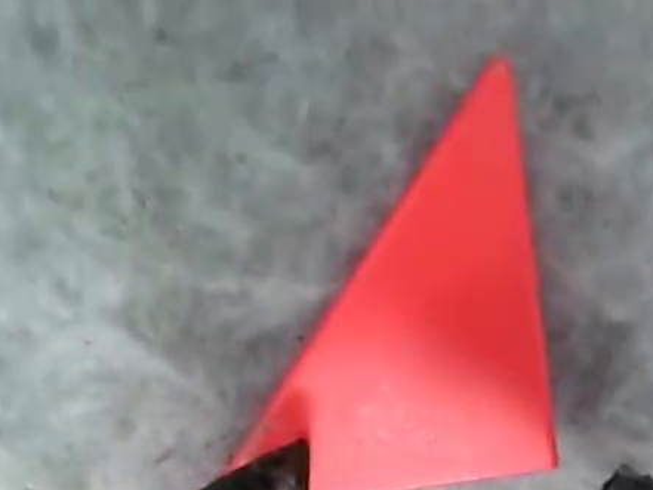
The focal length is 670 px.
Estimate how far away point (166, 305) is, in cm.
11.7
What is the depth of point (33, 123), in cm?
10.5
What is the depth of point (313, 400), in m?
0.12
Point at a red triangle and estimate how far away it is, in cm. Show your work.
Pixel: (416, 387)
Edges: (364, 260), (546, 379)
Size in the image = sqrt((546 - 364)^2 + (379 - 260)^2) = 217 px
Real size: about 3.5 cm
Distance from the camera = focal length * real size / size in the image = 670 * 3.5 / 217 = 10.8 cm
